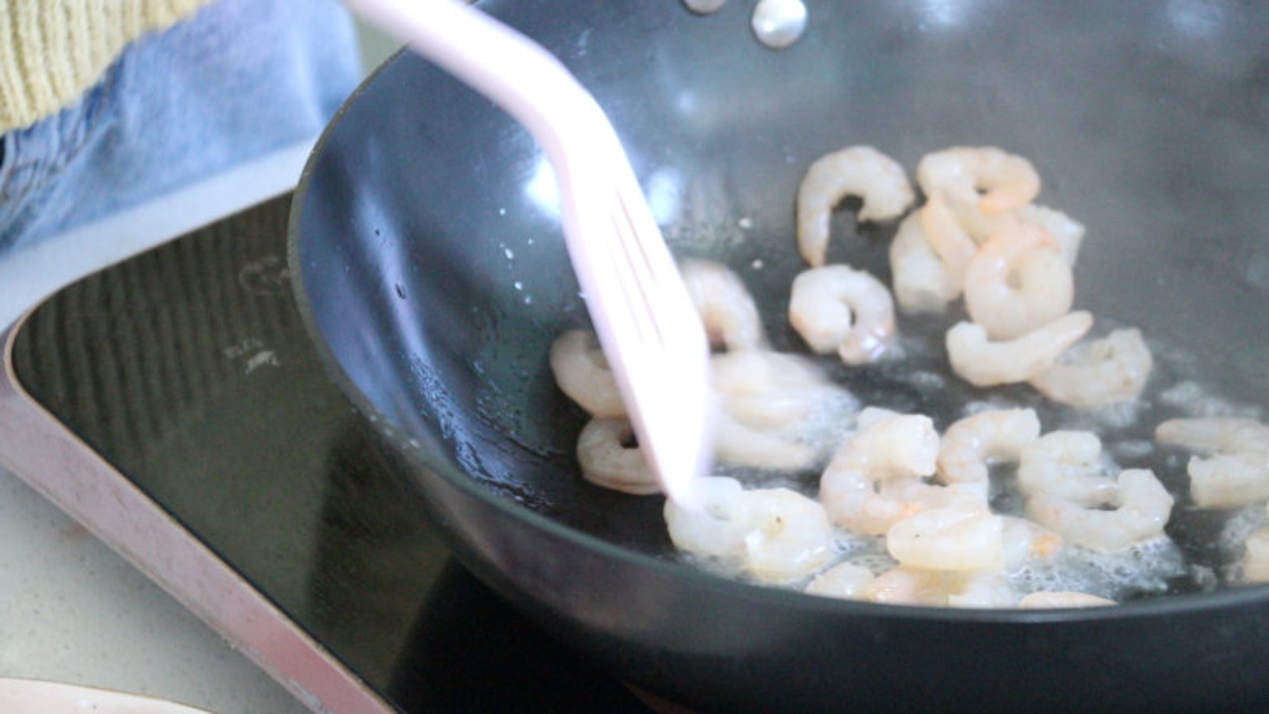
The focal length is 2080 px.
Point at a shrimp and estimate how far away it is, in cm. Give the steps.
Position in the image: (755, 529)
Endpoints: (666, 511), (830, 545)
Size in the image = sqrt((830 - 666)^2 + (545 - 511)^2) = 167 px
Actual size: about 5.0 cm
Depth = focal length * actual size / size in the image = 2080 * 5.0 / 167 = 62.3 cm
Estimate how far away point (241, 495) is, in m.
0.655
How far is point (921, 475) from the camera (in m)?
0.659
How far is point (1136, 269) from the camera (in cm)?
76.6
